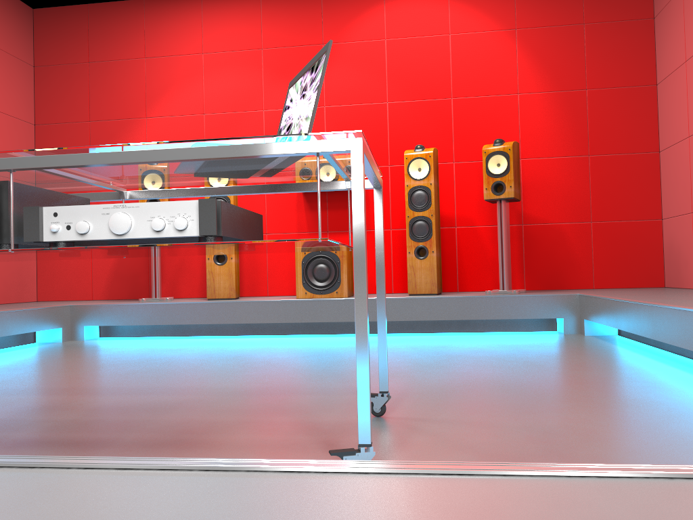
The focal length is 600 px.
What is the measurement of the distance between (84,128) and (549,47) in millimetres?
3812

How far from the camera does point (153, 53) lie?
16.3 ft

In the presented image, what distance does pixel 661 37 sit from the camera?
434 centimetres

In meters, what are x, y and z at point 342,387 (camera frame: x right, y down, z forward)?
(-0.02, 0.46, 2.16)

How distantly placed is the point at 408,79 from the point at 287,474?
4.54m

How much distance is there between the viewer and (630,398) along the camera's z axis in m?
1.86

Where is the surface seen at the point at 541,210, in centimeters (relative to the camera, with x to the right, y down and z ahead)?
(147, -38, 454)

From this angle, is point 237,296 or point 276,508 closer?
point 276,508

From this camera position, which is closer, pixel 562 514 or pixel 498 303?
pixel 562 514

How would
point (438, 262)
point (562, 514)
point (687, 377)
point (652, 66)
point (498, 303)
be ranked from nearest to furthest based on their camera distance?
point (562, 514) < point (687, 377) < point (498, 303) < point (438, 262) < point (652, 66)

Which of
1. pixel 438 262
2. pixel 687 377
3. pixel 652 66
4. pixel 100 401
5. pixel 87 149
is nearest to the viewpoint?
pixel 87 149

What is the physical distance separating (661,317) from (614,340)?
0.95 m

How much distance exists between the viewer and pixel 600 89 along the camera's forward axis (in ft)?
14.8

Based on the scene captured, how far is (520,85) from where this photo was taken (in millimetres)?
4578

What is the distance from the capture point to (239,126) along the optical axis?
4.87 meters

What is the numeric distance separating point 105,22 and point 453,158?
312cm

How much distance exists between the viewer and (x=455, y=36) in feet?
15.3

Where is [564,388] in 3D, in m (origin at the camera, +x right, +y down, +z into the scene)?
(0.74, 0.44, 2.03)

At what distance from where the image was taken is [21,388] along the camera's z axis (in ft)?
7.64

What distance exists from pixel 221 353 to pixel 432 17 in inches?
122

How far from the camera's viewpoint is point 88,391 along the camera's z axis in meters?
2.22

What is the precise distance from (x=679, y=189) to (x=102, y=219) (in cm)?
399

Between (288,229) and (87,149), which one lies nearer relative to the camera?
(87,149)
